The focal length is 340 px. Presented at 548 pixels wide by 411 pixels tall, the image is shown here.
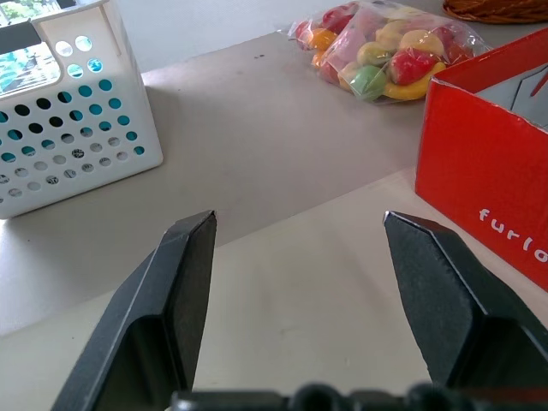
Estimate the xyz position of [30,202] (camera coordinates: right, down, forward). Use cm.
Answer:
(-20.2, -0.4, 27.6)

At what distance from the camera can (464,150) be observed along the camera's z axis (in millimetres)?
177

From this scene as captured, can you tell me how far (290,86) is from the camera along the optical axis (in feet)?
1.232

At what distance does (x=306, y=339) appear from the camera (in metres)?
0.158

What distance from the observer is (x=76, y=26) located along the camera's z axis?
0.213m

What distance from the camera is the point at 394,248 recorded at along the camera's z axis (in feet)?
0.322

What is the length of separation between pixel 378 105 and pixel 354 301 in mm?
207

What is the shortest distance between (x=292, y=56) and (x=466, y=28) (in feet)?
0.666

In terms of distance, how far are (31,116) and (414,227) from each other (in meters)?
0.266

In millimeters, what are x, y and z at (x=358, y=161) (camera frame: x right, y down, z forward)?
(64, -35, 258)

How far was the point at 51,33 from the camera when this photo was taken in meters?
0.213

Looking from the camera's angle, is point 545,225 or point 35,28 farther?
point 35,28

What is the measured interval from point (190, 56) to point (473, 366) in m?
0.495

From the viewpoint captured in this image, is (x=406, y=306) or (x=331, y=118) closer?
(x=406, y=306)

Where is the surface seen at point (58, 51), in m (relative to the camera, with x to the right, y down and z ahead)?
(-0.142, -0.103, 0.219)

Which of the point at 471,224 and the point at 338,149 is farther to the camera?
the point at 338,149

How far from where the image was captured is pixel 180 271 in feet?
0.225

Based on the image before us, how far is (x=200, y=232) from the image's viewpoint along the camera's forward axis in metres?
0.083

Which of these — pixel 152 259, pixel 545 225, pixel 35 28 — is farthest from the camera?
pixel 35 28

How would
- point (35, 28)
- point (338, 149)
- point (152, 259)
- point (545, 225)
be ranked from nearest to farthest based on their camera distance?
point (152, 259)
point (545, 225)
point (35, 28)
point (338, 149)

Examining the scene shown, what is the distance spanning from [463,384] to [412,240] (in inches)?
1.32

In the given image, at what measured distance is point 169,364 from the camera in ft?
0.216

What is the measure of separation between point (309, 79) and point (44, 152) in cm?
26.8
